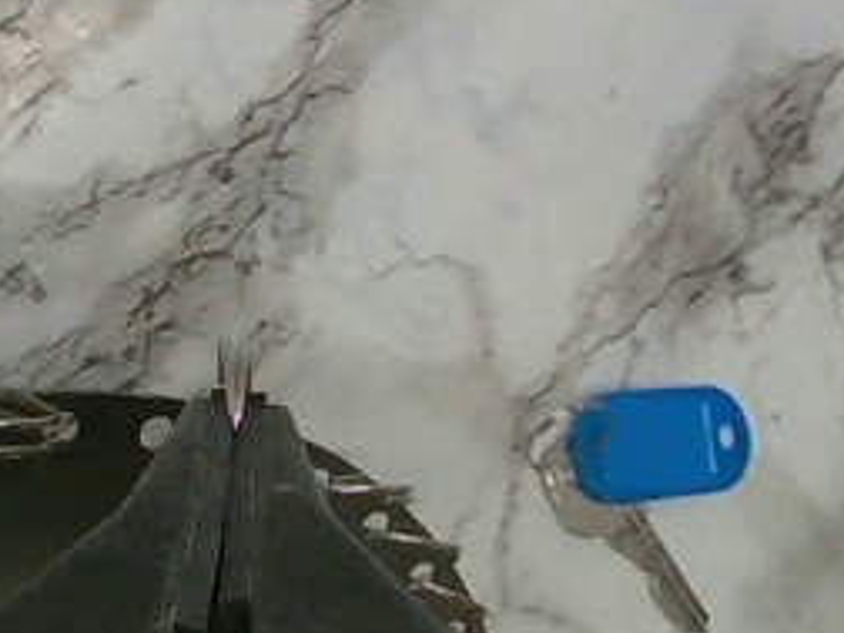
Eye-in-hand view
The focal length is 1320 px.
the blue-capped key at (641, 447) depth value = 26.1 centimetres
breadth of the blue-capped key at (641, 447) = 2.2 centimetres
